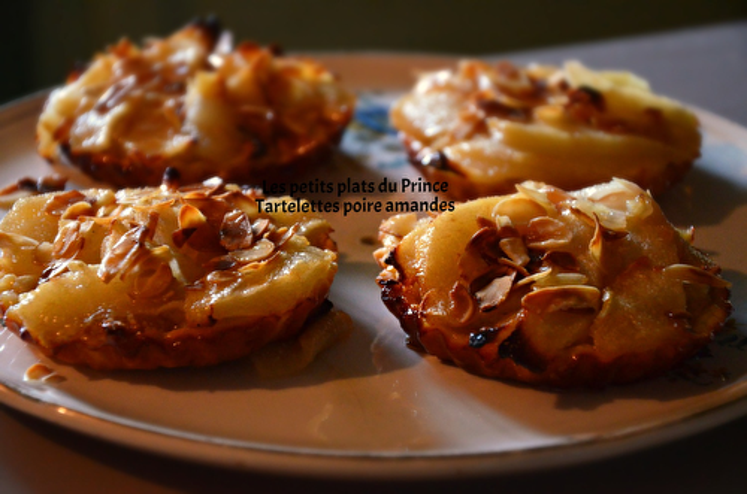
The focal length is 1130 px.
Looking at this picture, how long is the baked pear tart at x=552, y=287?

End to end, the baked pear tart at x=552, y=287 spans about 8.5 cm.

What would the toasted almond flake at x=562, y=299 measure tip to tip?

In the real world, the longest dimension of the toasted almond flake at x=562, y=299 is about 1.9 cm.

